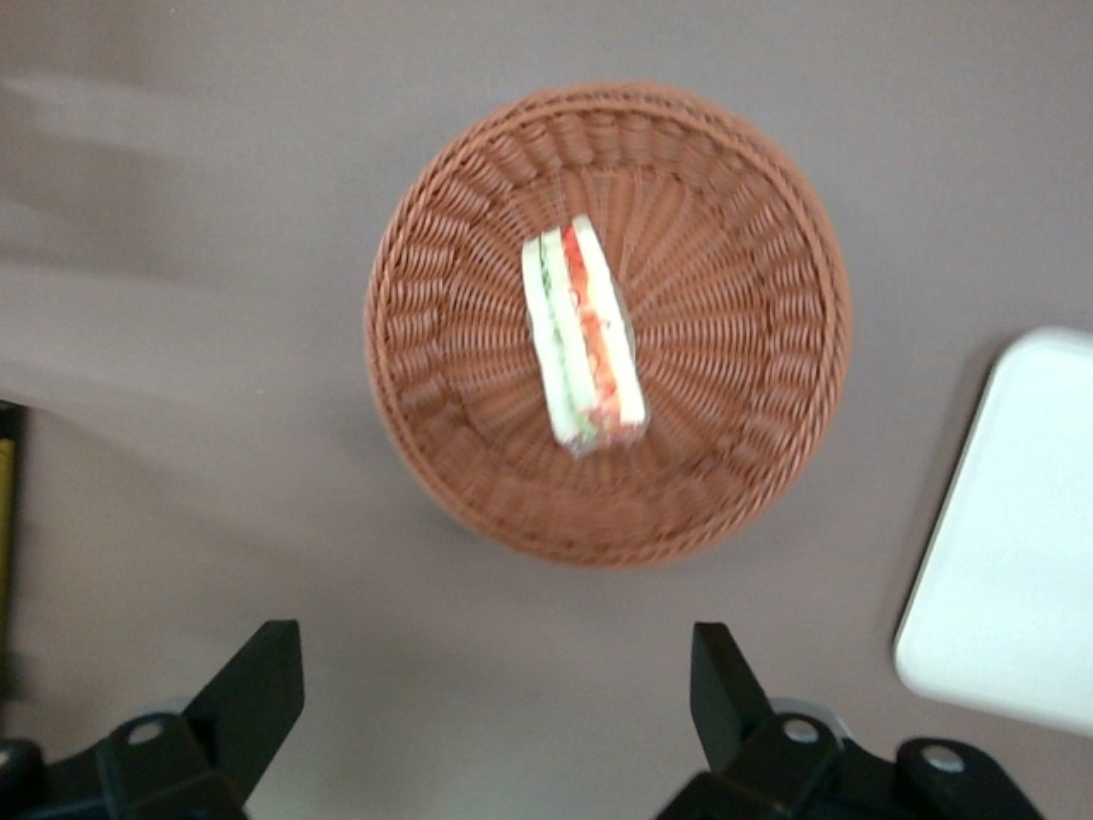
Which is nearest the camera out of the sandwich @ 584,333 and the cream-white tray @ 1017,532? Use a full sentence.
In this photo, of the sandwich @ 584,333 and the cream-white tray @ 1017,532, the one closer to the camera is the sandwich.

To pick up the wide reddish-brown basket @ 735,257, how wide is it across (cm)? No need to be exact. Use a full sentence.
The wide reddish-brown basket @ 735,257 is approximately 29 centimetres in width.

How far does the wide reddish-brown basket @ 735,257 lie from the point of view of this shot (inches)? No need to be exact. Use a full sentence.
From where the picture was taken, the wide reddish-brown basket @ 735,257 is about 17 inches away.

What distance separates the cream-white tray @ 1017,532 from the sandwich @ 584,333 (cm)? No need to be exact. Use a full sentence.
Going straight from the cream-white tray @ 1017,532 to the sandwich @ 584,333 covers 35 centimetres.

